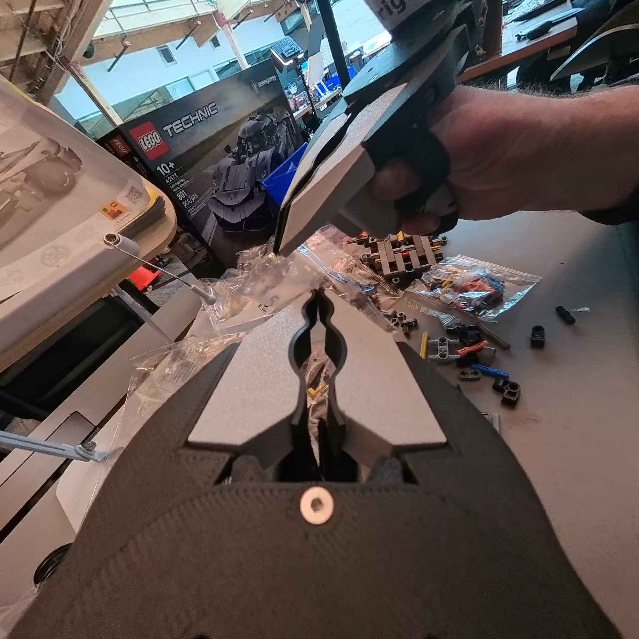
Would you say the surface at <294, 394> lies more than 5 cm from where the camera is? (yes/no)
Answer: Yes
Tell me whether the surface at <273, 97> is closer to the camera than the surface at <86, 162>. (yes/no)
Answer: No
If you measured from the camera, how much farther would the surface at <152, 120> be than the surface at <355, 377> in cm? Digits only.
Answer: 30.3
